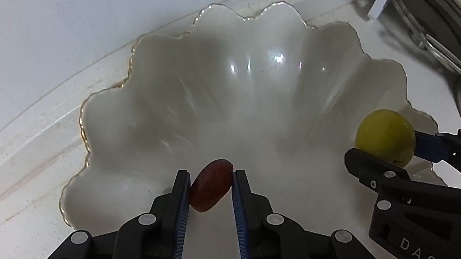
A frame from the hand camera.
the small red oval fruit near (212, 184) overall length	3.0 cm
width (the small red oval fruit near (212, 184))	1.7 cm
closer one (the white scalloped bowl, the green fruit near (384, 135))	The green fruit
